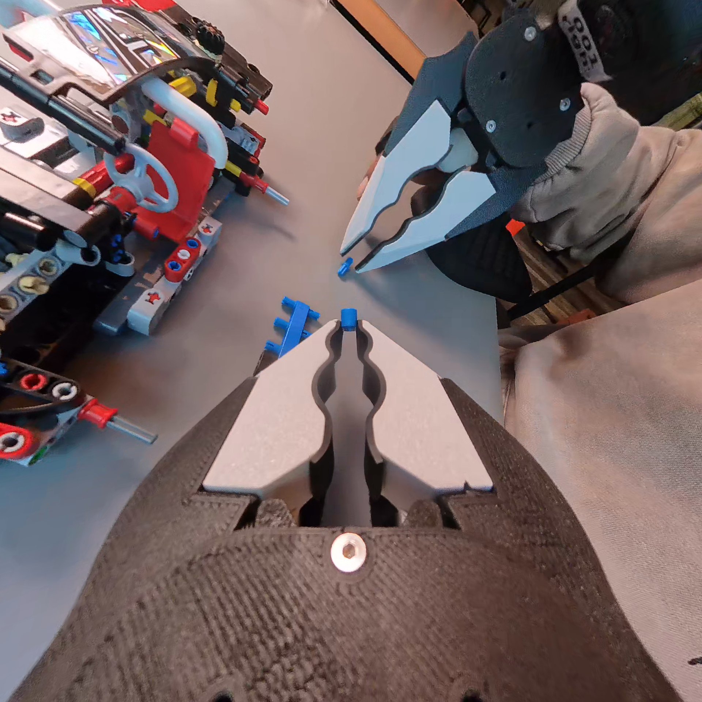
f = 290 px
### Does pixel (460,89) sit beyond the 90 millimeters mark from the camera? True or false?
true

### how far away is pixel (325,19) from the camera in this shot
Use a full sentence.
Looking through the camera, pixel (325,19) is about 401 millimeters away.

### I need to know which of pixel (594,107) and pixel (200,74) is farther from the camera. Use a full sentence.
When pixel (594,107) and pixel (200,74) are compared by camera distance, the farther is pixel (594,107).

